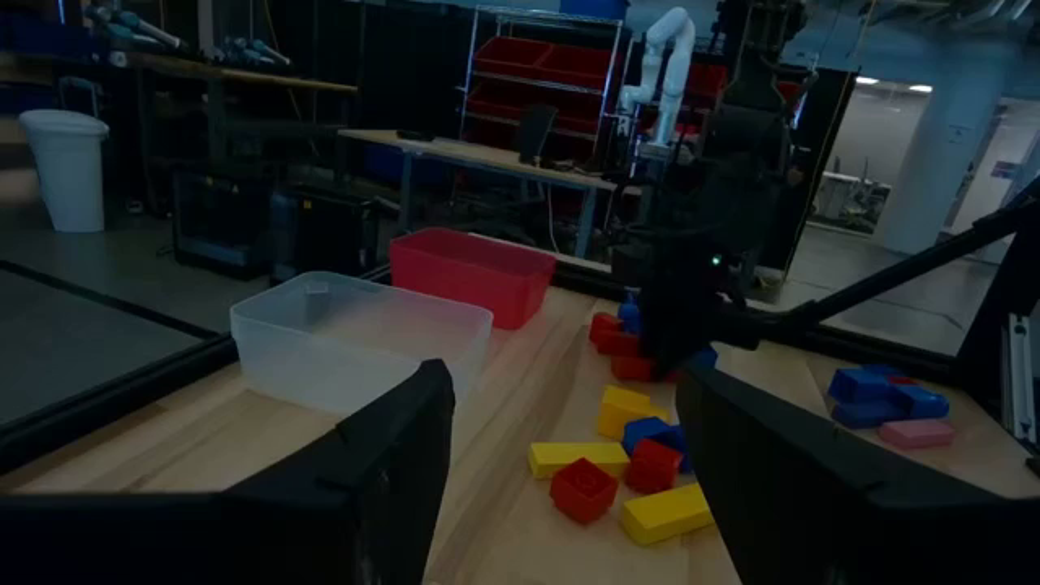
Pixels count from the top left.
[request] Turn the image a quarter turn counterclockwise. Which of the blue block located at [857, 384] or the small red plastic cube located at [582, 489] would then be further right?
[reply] the small red plastic cube
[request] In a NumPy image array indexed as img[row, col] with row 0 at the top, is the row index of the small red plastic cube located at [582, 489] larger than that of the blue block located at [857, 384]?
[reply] yes
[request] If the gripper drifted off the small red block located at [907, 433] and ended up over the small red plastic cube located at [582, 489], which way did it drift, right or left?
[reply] left
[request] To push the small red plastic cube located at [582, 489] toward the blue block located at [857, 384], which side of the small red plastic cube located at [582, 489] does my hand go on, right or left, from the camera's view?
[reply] left
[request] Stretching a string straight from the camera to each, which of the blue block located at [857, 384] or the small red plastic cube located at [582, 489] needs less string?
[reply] the small red plastic cube
